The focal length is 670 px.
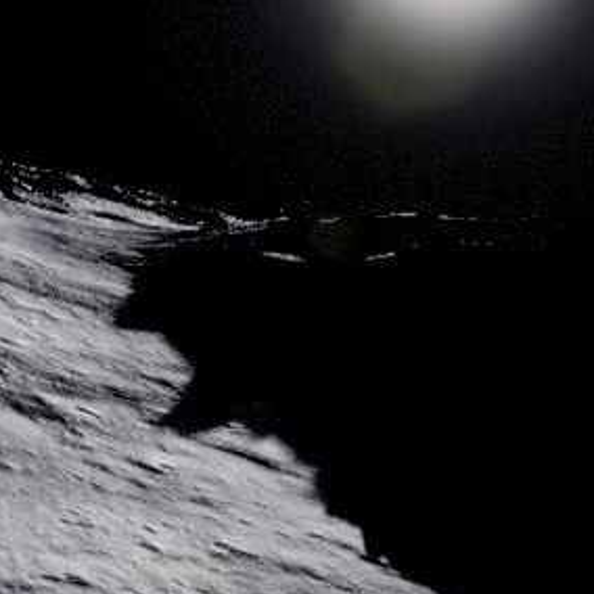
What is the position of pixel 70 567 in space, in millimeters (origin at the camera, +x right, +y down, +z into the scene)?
(-3710, 4479, 10782)

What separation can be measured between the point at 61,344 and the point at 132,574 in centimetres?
1653

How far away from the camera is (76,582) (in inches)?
410

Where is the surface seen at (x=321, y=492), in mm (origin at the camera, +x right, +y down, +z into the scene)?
(617, 5115, 17044)

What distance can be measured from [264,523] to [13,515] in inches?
203

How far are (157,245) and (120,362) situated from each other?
1510 inches

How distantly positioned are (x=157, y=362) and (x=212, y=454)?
1025 cm

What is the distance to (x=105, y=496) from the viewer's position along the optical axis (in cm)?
1392

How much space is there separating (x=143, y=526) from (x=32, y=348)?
13148 millimetres

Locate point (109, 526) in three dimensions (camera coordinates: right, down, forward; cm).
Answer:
(-358, 444, 1264)

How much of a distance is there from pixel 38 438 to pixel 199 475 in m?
3.97

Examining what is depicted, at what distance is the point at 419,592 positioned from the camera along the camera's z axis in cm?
1280

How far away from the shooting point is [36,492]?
1322cm

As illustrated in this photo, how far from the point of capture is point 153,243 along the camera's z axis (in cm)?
6597

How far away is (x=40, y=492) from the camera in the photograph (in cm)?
1328

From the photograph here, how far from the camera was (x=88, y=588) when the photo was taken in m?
10.3

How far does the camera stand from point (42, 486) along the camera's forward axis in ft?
44.5

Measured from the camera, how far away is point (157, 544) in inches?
488
